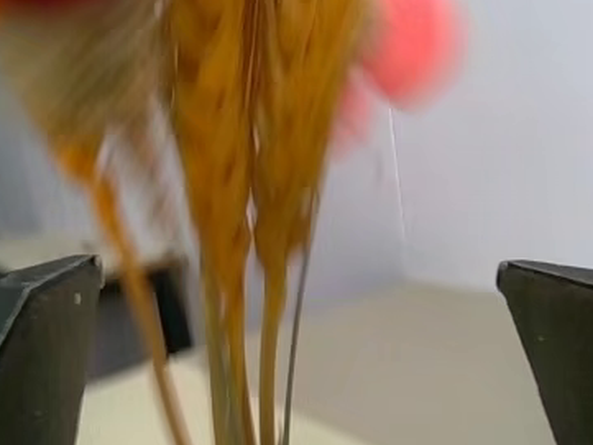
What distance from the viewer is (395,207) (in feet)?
3.054

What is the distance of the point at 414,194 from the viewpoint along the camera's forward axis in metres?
0.901

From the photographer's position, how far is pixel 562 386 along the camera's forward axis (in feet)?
0.301

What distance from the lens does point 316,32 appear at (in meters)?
0.103

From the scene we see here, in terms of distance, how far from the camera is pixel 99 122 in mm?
121

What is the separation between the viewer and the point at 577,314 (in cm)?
8.8

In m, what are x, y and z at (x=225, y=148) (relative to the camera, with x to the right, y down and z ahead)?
(-0.012, -0.012, 0.108)

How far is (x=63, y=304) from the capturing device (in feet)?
0.277

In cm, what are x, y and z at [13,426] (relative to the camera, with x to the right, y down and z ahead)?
(-3.0, 2.2, 6.7)

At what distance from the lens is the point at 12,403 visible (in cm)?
6.7

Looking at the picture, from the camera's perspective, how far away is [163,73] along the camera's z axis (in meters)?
0.109
